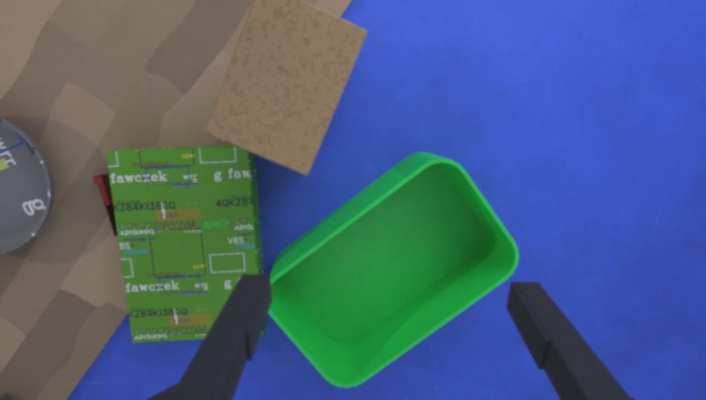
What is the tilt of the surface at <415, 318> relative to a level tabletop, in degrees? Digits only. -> 90
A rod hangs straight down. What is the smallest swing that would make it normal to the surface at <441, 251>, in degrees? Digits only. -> 0
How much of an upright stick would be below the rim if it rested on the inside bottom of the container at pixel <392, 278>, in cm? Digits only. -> 5
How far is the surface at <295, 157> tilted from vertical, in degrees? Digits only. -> 90
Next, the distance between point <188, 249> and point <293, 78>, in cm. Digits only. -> 16
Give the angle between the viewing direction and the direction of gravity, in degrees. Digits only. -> 11
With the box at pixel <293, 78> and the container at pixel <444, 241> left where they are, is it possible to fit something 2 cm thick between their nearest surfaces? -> yes
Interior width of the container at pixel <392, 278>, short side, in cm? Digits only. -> 9
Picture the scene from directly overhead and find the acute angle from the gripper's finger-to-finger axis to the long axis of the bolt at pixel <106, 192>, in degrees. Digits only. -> 78
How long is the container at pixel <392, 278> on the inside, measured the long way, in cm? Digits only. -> 14
